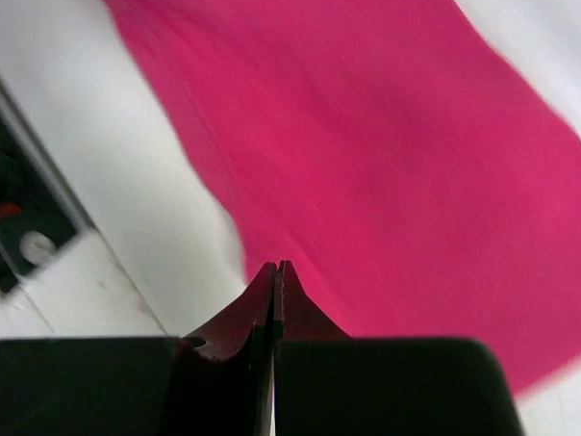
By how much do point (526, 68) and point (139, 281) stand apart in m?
0.375

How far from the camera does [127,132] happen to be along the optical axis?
353 millimetres

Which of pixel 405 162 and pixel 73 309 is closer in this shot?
pixel 405 162

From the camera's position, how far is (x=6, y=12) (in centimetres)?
37.4

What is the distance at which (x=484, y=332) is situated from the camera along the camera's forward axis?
290 mm

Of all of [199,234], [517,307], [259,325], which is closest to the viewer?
[259,325]

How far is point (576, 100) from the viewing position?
293 mm

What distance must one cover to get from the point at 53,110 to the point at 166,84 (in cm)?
12.5

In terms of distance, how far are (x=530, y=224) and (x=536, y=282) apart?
0.044 metres

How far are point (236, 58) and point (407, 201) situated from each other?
0.614 ft

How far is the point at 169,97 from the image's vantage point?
33.7 centimetres

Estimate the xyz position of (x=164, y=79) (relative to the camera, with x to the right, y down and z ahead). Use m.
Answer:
(-0.111, -0.123, 0.336)

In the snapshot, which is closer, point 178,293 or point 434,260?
point 434,260

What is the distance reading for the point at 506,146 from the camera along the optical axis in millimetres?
294

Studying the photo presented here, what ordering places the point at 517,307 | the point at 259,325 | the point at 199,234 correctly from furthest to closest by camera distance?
the point at 199,234, the point at 517,307, the point at 259,325

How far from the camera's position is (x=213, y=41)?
1.073 ft

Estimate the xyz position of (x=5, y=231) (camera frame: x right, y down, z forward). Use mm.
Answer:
(-278, 13, 368)

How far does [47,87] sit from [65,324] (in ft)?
0.756

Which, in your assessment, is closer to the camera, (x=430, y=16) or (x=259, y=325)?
(x=259, y=325)

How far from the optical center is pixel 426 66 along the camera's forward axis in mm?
306

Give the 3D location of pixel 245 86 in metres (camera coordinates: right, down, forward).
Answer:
(-0.038, -0.111, 0.321)

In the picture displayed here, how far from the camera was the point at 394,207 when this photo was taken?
30.3 cm

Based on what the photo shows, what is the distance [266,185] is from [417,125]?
5.14 inches
